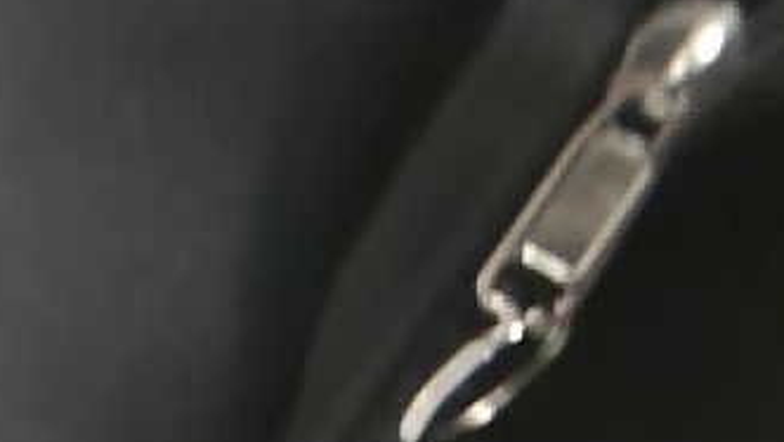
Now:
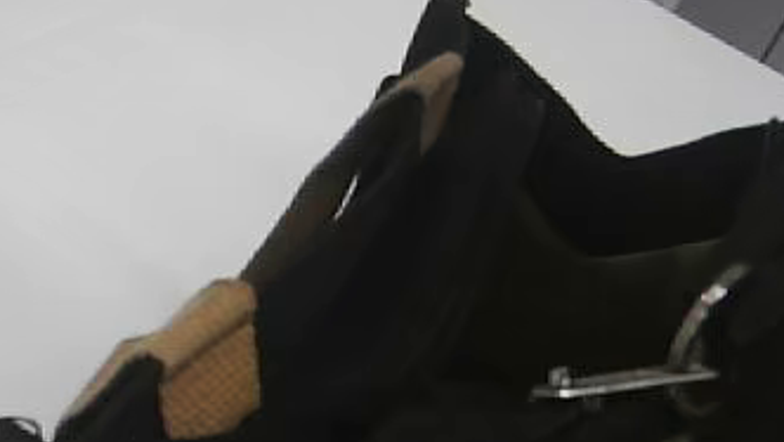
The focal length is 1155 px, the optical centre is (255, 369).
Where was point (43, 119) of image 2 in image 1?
out of view
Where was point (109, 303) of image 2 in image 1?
out of view
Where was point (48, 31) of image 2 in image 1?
out of view
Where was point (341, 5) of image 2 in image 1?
out of view
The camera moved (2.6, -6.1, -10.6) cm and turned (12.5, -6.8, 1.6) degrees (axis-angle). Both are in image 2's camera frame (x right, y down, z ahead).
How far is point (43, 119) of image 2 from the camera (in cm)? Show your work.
Match in image 1: out of view, so can't triangulate
Depth: about 50.7 cm
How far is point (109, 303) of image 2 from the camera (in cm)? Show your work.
Match in image 1: out of view, so can't triangulate
Depth: about 44.7 cm
